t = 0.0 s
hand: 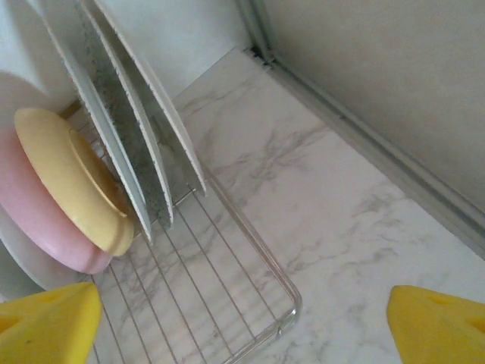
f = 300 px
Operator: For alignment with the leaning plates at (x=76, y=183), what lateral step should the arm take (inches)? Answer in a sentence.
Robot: It comes to 6.1 inches to the left.
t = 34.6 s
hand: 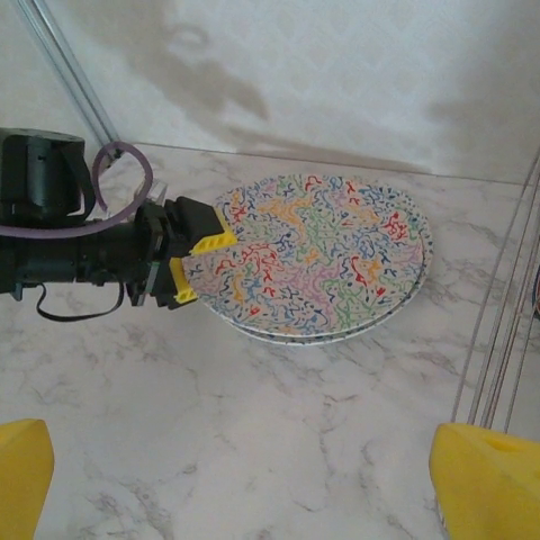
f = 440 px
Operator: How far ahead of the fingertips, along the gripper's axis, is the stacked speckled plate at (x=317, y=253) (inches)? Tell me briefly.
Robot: Still 15.2 inches.
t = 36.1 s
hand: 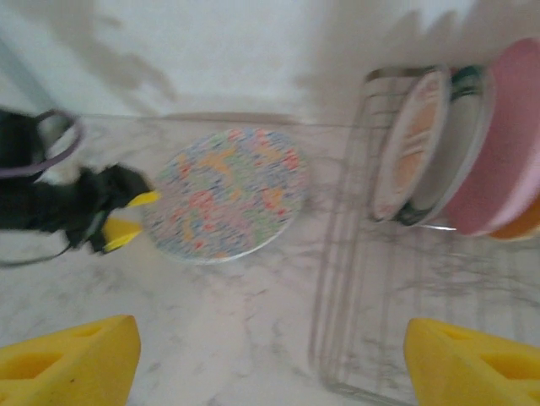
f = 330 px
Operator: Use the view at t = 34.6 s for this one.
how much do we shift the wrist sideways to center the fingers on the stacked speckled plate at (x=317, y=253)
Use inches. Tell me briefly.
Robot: Looks like 3.3 inches to the right.
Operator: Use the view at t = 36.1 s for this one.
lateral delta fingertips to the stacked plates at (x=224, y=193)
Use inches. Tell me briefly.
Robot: Maybe 2.9 inches to the left.
